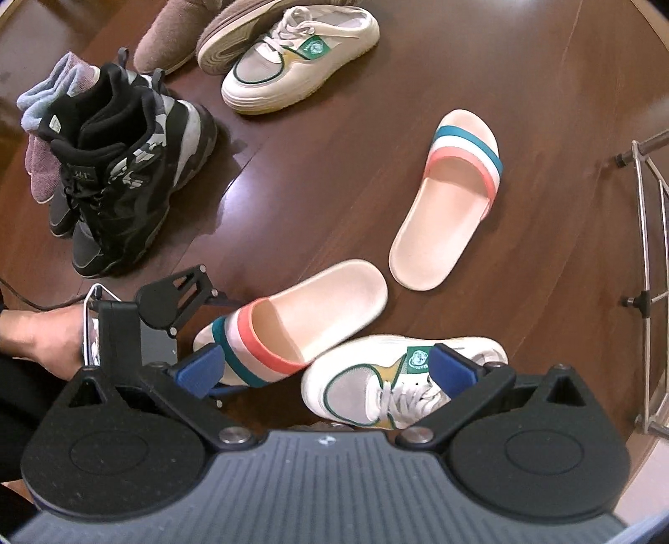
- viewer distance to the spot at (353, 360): 12 inches.
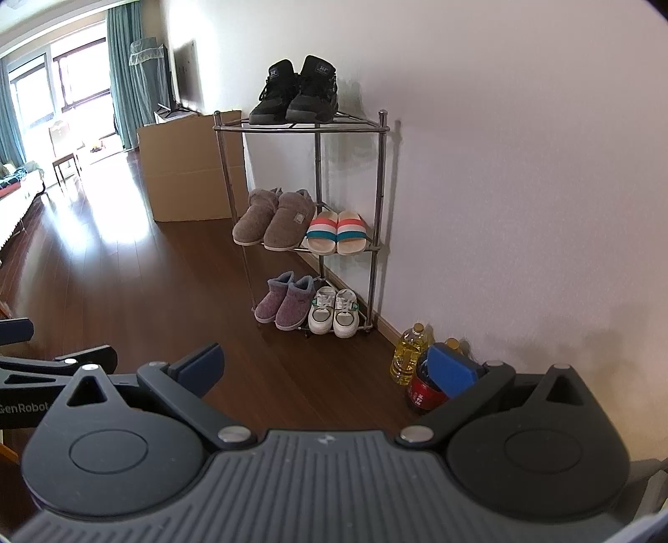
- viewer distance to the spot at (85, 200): 98 inches.
